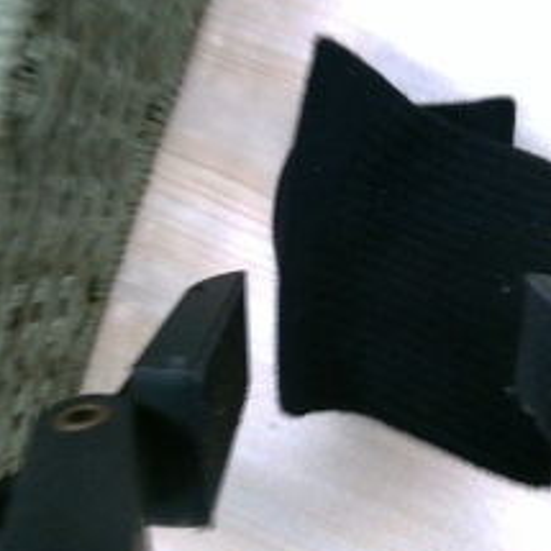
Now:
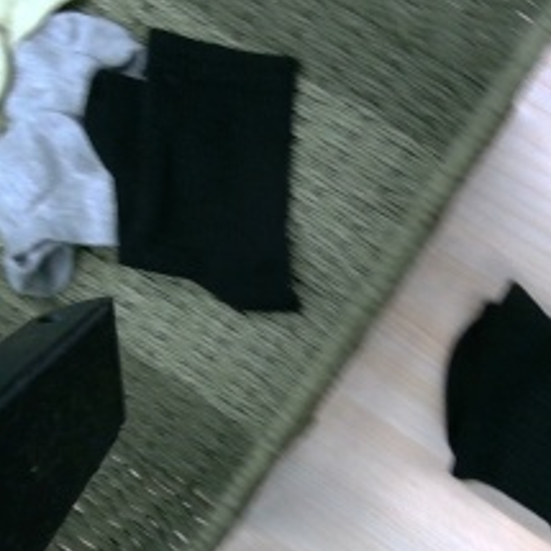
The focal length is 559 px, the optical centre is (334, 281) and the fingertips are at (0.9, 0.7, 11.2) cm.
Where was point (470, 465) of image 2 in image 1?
[306, 393]
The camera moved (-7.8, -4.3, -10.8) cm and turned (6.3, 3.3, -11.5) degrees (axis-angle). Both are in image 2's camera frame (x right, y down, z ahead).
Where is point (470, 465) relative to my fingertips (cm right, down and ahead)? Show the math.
Match in image 1: (306, 393)
Lens distortion: small
Without the rotation = (306, 393) rotated by (-6.3, -3.3, 11.5) degrees = (244, 448)
Parallax in x = 244 - 470 = -226 px
Pixels from centre = 244 - 334 = -90 px
Depth = (focal length * move right - pixels from centre * move ahead) / parallax = (559 * (-7.8) - (-90) * (-10.8)) / (-226) = (-4360.2 - 972) / (-226) = -5332.2 / (-226) = 23.6 cm
Right of the camera = (x - centre x) * depth / focal length = (470 - 334) * 23.6 / 559 = 5.7 cm
Down from the camera = (y - centre y) * depth / focal length = (465 - 281) * 23.6 / 559 = 7.8 cm
Offset = (right, down, depth) - fingertips = (5.7, 7.8, 23.6) - (0.9, 0.7, 11.2) = (4.8, 7.1, 12.4) cm
Between the fingers? no
